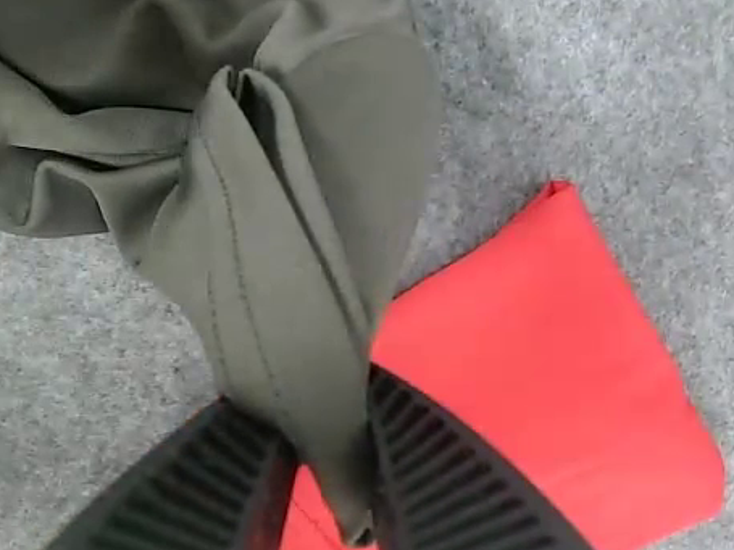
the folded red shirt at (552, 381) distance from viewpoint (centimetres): 27.6
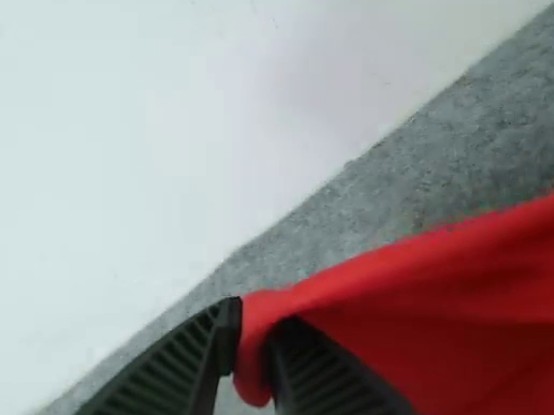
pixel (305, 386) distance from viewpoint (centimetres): 9.7
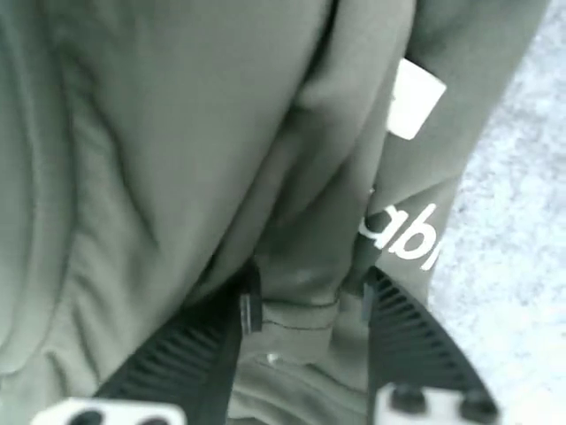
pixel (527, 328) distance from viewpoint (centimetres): 15.2
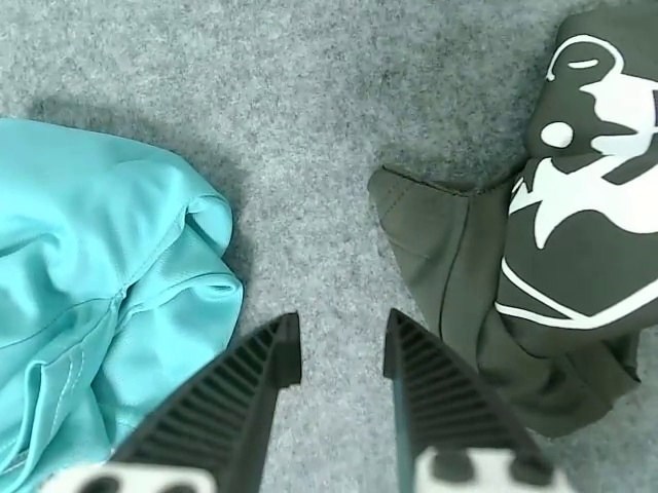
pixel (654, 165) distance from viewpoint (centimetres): 15.4
